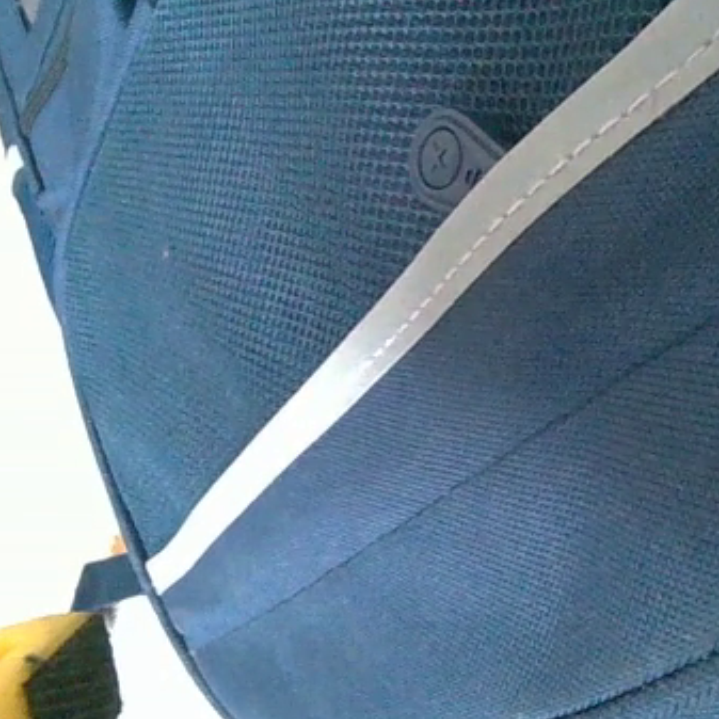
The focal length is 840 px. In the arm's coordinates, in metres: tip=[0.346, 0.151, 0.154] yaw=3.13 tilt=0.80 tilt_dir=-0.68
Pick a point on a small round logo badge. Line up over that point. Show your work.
Small round logo badge: pixel (451, 156)
Where the gripper would land: (577, 588)
Gap right in the image ≈ -0.018 m
Gap up in the image ≈ 0.062 m
Image right, in the arm's axes = (cos(yaw), sin(yaw)) = (cos(3.13), sin(3.13)) = (-1.000, 0.012)
Image up, in the arm's axes = (-sin(yaw), cos(yaw)) = (-0.012, -1.000)
Move = gap right · image right + gap up · image up = -0.018 · (-1.000, 0.012) + 0.062 · (-0.012, -1.000) = (0.017, -0.062) m
Goal = tip + move = (0.346, 0.151) + (0.017, -0.062) = (0.363, 0.089) m
Length of the move = √(0.017² + (-0.062)²) = 0.064 m
Lined up to begin with (within 0.02 m)? 0.064 ≥ 0.02, so no
